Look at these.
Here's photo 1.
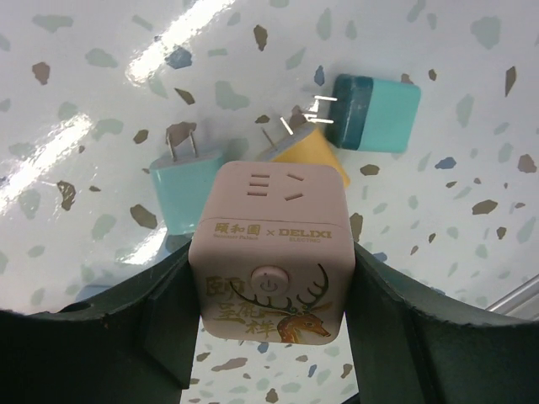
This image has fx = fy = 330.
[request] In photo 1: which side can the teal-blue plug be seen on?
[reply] right
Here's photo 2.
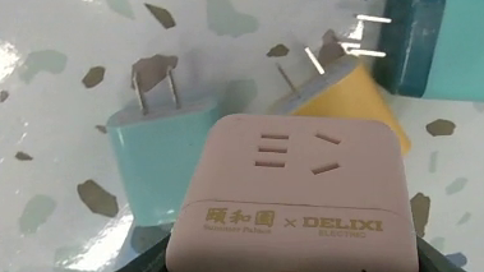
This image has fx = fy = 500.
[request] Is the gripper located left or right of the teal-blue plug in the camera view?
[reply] left
